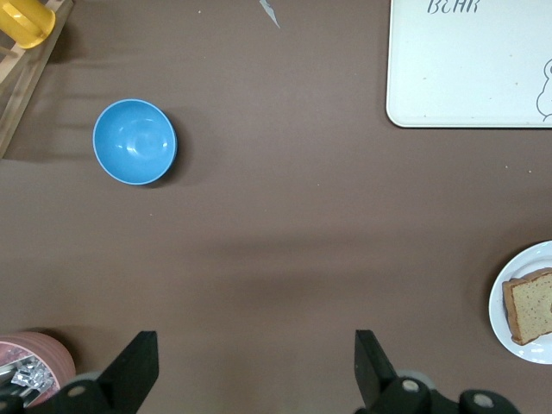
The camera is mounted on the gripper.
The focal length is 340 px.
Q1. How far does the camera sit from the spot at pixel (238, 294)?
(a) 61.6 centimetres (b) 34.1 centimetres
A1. a

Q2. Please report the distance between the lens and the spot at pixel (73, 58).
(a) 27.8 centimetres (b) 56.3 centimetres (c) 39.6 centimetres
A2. b

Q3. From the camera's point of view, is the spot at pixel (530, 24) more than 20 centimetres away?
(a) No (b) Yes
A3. b

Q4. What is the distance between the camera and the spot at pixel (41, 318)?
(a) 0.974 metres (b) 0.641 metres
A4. b

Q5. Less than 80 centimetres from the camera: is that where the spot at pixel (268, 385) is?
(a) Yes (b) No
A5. a

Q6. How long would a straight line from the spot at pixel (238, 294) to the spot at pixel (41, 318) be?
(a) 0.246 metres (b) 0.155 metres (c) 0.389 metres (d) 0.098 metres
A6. c

